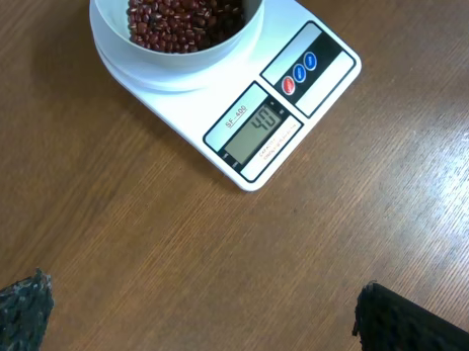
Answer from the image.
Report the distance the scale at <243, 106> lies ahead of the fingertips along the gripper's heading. About 8.0 in.
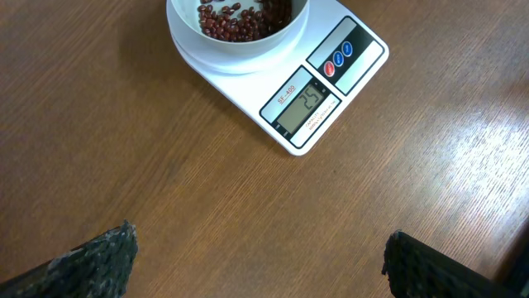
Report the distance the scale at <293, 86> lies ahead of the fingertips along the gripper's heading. About 8.0 in.
